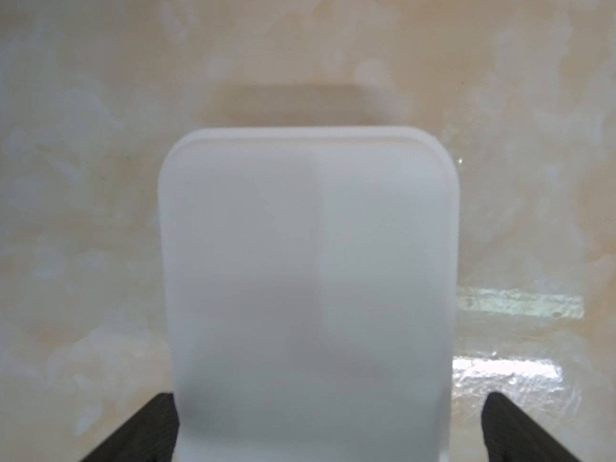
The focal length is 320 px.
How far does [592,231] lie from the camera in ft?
0.359

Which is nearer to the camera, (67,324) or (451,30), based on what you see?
(451,30)

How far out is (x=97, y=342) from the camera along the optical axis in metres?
0.139

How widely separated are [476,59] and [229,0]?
9.0cm

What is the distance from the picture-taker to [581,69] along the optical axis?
10.4cm

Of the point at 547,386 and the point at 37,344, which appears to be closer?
the point at 547,386

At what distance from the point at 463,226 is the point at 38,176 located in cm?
16.5

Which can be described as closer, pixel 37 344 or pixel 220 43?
pixel 220 43

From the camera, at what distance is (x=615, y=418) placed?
4.57 inches

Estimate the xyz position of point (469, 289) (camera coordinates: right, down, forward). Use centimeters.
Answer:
(6.2, 2.1, 11.8)

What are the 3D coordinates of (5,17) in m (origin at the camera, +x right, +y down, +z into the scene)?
(-0.112, -0.074, 0.127)

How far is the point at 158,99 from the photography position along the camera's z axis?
12.4cm

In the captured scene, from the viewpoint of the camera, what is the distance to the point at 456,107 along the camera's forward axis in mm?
110

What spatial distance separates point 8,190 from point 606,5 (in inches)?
9.01

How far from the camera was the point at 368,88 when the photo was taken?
114 mm

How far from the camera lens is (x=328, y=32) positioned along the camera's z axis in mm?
113

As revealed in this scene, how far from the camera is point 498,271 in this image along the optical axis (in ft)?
0.378

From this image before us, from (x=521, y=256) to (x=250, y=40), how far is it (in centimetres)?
12.4

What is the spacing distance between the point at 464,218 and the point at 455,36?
60 mm

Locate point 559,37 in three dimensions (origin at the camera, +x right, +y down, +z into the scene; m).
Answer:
(0.087, -0.063, 0.103)

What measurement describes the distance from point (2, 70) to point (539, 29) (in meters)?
0.197
